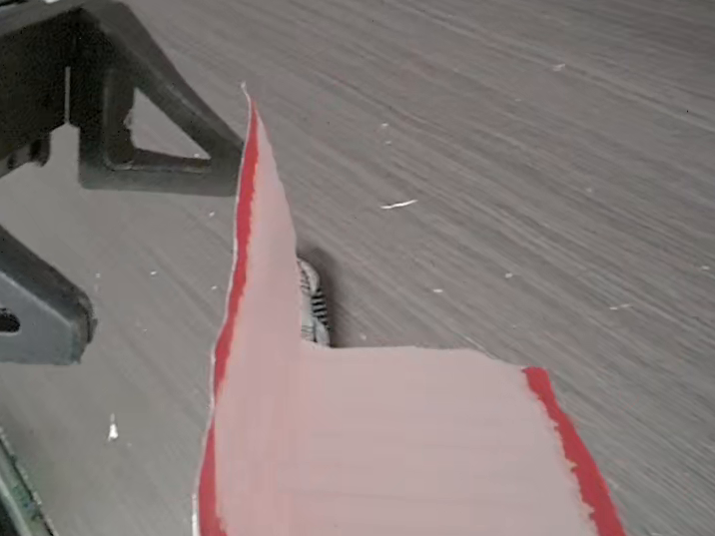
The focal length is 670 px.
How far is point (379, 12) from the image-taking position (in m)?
0.502

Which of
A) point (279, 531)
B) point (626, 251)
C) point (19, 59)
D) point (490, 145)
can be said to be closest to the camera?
point (279, 531)

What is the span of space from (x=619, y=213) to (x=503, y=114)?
89 mm

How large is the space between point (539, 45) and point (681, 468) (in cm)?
23.5

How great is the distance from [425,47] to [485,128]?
7.5 cm

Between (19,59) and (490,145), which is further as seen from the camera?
(490,145)

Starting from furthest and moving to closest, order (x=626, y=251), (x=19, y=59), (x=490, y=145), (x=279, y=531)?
1. (x=490, y=145)
2. (x=626, y=251)
3. (x=19, y=59)
4. (x=279, y=531)

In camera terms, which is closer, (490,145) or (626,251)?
(626,251)

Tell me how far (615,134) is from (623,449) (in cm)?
16.0

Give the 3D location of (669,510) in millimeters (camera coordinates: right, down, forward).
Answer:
(143, 107, 377)

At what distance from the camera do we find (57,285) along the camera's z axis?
143 mm

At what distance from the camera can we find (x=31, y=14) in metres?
0.196

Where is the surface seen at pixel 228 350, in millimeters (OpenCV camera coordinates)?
(-23, 13, 113)

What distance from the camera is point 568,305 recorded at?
0.413m

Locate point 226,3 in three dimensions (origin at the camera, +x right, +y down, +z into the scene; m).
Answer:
(-0.119, -0.221, 0.572)

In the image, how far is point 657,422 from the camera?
38.6cm

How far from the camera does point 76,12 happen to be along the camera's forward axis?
211 mm

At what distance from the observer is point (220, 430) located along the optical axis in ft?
0.343

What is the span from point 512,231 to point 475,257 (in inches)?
1.02

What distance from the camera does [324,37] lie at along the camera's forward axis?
52.0 centimetres

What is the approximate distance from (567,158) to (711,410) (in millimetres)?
141

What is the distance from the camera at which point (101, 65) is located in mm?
219
